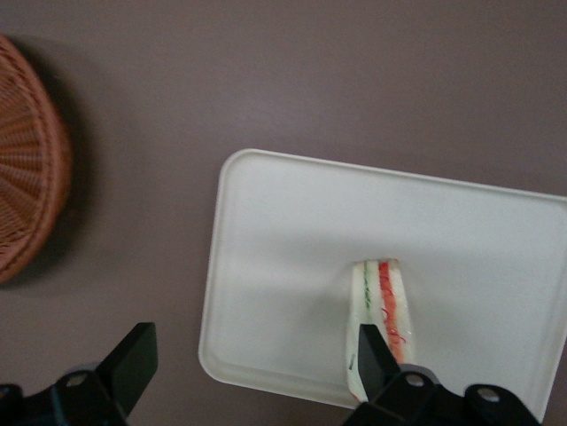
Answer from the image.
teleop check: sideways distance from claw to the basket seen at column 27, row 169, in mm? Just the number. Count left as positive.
+274
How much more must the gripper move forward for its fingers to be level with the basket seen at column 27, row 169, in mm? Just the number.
232
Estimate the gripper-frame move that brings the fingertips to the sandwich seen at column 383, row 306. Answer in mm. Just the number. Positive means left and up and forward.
[-105, -58, +153]
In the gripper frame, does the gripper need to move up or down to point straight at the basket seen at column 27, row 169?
up
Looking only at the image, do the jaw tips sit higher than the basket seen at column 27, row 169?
no
